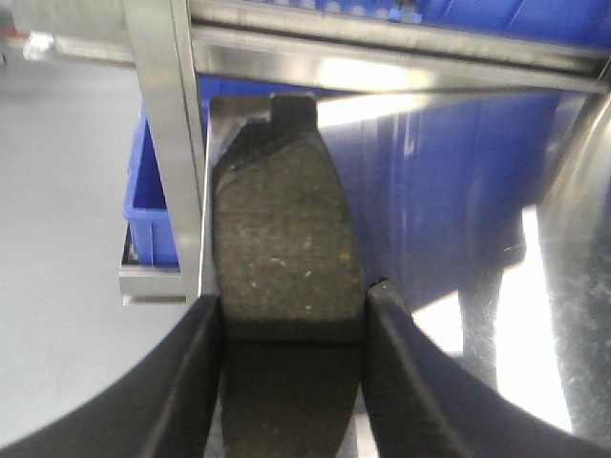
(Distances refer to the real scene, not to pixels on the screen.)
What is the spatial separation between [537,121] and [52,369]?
1149mm

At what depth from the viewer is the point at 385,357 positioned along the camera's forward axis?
0.312 ft

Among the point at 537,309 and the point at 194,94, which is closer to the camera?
the point at 537,309

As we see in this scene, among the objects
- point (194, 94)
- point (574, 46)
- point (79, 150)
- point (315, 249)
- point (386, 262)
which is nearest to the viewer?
point (315, 249)

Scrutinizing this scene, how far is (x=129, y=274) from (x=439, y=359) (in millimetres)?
894

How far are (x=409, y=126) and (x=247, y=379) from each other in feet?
1.624

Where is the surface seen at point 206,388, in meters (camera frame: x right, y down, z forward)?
(-0.018, 0.037, 0.097)

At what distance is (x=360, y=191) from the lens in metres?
0.484

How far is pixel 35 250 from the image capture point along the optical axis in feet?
4.520

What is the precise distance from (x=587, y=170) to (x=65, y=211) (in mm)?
1421

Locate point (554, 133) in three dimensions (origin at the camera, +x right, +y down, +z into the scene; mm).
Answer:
(313, -92, 573)

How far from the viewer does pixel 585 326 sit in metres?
0.385

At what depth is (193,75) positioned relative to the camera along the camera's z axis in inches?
22.30

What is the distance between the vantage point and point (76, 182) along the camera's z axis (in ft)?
5.182

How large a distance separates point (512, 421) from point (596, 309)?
40.1 centimetres

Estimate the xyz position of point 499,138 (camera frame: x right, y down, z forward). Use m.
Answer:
(0.241, -0.083, 0.558)

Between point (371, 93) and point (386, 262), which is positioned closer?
point (386, 262)

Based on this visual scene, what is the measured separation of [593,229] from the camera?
46.3cm

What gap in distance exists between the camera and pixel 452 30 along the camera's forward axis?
622mm

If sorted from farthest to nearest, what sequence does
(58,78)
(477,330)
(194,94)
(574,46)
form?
(58,78), (574,46), (194,94), (477,330)

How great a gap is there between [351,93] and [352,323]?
532 mm

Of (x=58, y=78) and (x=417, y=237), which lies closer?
(x=417, y=237)

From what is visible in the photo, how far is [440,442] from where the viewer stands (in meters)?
0.065
